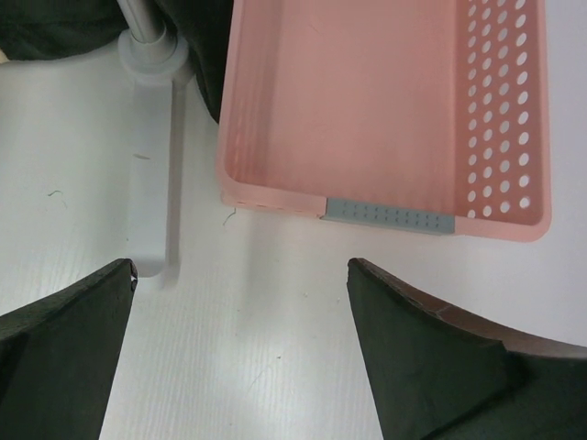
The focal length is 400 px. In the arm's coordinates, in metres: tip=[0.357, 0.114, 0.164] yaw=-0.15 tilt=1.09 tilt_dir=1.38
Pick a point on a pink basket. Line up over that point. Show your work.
Pink basket: pixel (383, 118)
Where the gripper would land: (223, 284)
Gap right in the image ≈ 0.131 m
Gap up in the image ≈ 0.137 m
Image right, in the arm's axes = (cos(yaw), sin(yaw)) = (cos(-0.15), sin(-0.15)) = (0.989, -0.149)
Image up, in the arm's axes = (-sin(yaw), cos(yaw)) = (0.149, 0.989)
Move = gap right × image right + gap up × image up = 0.131 × (0.989, -0.149) + 0.137 × (0.149, 0.989) = (0.150, 0.116) m
Target = tip + move = (0.357, 0.114) + (0.150, 0.116) = (0.507, 0.230) m
Distance to move = √(0.150² + 0.116²) = 0.190 m
Lined up before moving (within 0.02 m)? 0.190 ≥ 0.02, so no
